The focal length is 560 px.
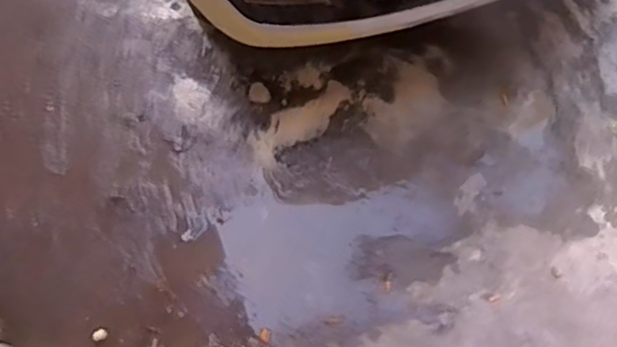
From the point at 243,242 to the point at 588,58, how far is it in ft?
4.19

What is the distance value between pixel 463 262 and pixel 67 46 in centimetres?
147.2

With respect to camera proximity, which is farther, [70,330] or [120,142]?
[120,142]

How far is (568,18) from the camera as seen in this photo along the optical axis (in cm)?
186.3

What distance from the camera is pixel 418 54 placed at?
1.86m

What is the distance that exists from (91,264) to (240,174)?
0.49 m

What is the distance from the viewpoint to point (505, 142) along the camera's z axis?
1689 mm

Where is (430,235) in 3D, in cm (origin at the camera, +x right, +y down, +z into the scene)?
(35.7, 18.0, 159.2)

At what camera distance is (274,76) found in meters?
1.83

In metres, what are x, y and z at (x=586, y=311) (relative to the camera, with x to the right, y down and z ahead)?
(0.769, 0.383, 1.480)

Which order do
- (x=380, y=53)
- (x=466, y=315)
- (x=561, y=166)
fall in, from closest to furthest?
1. (x=466, y=315)
2. (x=561, y=166)
3. (x=380, y=53)

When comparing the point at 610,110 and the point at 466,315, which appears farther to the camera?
the point at 610,110

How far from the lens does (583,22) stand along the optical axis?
6.095 ft

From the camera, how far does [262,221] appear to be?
1.66m

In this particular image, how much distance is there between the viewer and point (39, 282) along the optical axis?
1.64 meters

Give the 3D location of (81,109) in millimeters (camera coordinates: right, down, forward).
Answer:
(-728, -205, 1862)

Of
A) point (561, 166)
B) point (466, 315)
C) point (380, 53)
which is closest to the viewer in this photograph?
point (466, 315)

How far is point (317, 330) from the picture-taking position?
1.52m

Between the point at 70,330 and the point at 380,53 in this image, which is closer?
the point at 70,330

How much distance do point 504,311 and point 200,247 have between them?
2.858ft

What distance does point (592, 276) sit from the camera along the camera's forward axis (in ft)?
5.02

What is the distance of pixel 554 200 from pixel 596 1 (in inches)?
30.78

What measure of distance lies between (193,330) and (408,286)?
0.60 metres
